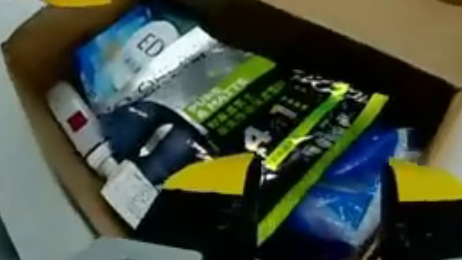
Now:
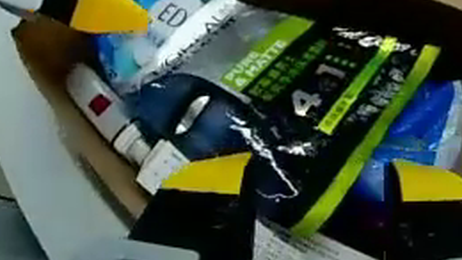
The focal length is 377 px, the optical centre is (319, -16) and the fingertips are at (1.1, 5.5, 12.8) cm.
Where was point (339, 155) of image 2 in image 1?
[279, 190]
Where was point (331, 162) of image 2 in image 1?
[271, 196]
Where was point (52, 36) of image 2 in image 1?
[38, 53]
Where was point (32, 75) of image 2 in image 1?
[17, 87]
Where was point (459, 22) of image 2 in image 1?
[408, 74]
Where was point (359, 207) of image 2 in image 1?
[292, 238]
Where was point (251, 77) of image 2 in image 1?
[211, 110]
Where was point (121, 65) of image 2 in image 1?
[100, 86]
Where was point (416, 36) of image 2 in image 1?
[368, 84]
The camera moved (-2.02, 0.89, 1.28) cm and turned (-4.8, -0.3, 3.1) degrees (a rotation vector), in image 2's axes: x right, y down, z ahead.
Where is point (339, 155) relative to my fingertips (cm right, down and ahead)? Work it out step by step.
Match in image 1: (279, 190)
Lens distortion: too large to triangulate
Depth by eye ~ 14.4 cm
Right of the camera ~ 0.8 cm
Down from the camera ~ 7.0 cm
From the fingertips = (right, down, depth) - fingertips = (0.8, 7.0, 14.4) - (1.1, 5.5, 12.8) = (-0.3, 1.5, 1.6) cm
Between the fingers? no
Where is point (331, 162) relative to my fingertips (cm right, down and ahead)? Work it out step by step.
Match in image 1: (271, 196)
Lens distortion: too large to triangulate
Depth by eye ~ 14.1 cm
Right of the camera ~ 0.5 cm
Down from the camera ~ 7.2 cm
From the fingertips = (right, down, depth) - fingertips = (0.5, 7.2, 14.1) - (1.1, 5.5, 12.8) = (-0.6, 1.7, 1.3) cm
Between the fingers? maybe
